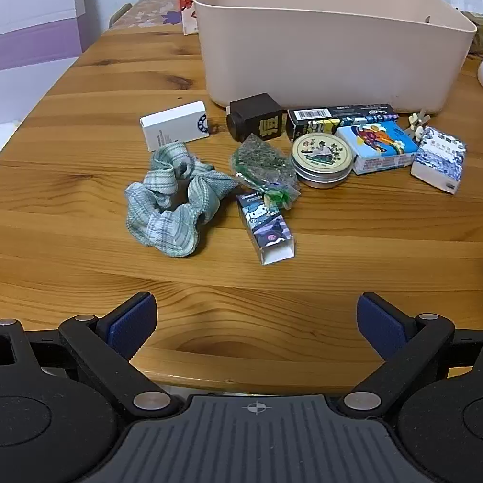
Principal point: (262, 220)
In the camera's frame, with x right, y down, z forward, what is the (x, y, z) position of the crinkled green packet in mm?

(4, -34, 262)

